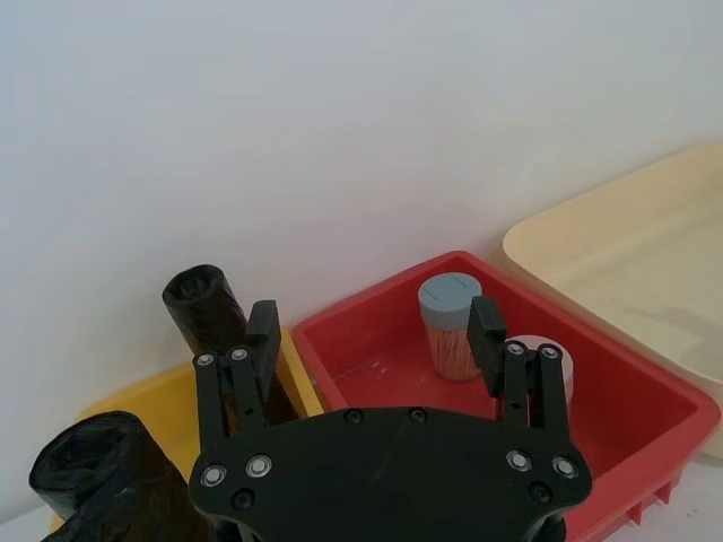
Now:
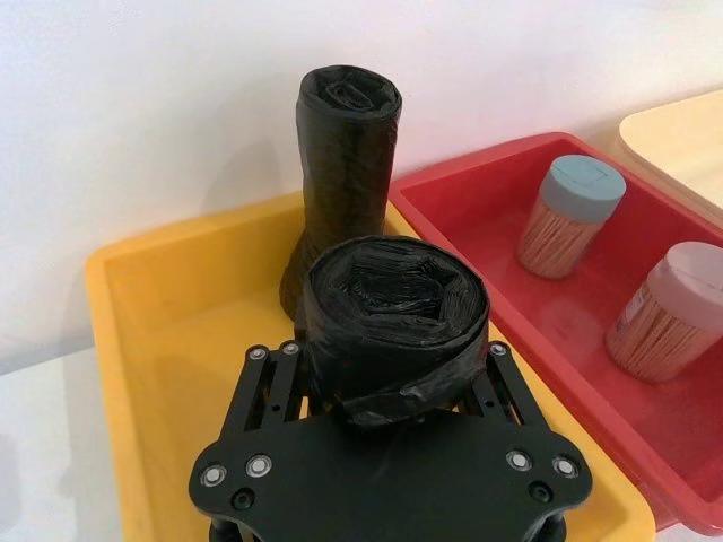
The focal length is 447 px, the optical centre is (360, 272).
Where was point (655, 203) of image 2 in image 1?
[521, 302]
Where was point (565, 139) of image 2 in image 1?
[459, 256]
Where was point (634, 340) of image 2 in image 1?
hidden
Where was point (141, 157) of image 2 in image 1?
[106, 342]
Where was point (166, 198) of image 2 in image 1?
[130, 364]
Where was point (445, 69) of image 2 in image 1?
[313, 238]
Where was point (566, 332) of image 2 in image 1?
hidden
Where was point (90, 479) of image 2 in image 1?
out of view
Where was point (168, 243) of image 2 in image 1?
[133, 396]
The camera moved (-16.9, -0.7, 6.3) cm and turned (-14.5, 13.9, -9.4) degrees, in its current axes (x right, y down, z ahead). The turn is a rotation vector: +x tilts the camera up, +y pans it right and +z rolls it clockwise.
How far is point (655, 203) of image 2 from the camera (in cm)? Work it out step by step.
Same point in image 1: (521, 302)
Lens distortion: small
With the camera's turn undone = (521, 302) rotated by (14.5, -13.9, 9.4) degrees = (410, 206)
Disparity in x = 410 - 655 = -245 px
Pixels from centre = 410 - 360 = 50 px
Depth = (focal length * move right - pixels from centre * move ahead) / disparity = (447 * (-16.9) - 50 * 6.3) / (-245) = (-7554.3 - 315) / (-245) = -7869.3 / (-245) = 32.1 cm
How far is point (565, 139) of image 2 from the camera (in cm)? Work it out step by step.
Same point in image 1: (459, 256)
Lens distortion: small
With the camera's turn undone = (459, 256) rotated by (14.5, -13.9, 9.4) degrees = (361, 149)
Disparity in x = 361 - 565 = -204 px
Pixels from centre = 361 - 360 = 1 px
Depth = (focal length * move right - pixels from centre * move ahead) / disparity = (447 * (-16.9) - 1 * 6.3) / (-204) = (-7554.3 - 6.3) / (-204) = -7560.6 / (-204) = 37.1 cm
